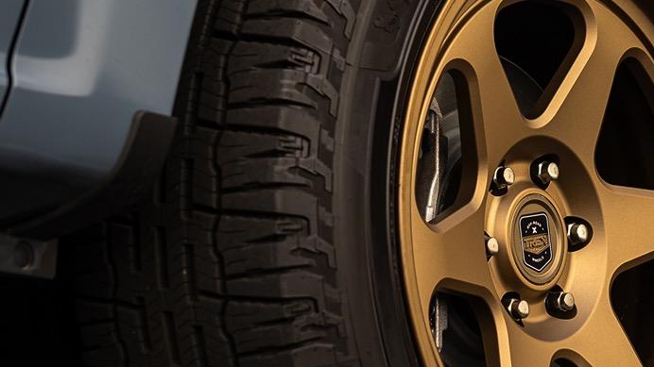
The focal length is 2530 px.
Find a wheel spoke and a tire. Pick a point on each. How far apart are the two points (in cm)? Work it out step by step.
Wheel spoke: pixel (488, 92), depth ~ 236.5 cm
Tire: pixel (310, 266), depth ~ 208.4 cm
Offset in the image plane ~ 20.4 cm
Depth offset = 236.5 - 208.4 = 28.1 cm
Distance = sqrt(offset in the image plane**2 + depth offset**2) = sqrt(20.4**2 + 28.1**2) = 34.7 cm
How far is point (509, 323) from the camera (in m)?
2.344
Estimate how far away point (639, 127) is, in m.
2.617
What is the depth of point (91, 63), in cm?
200.1
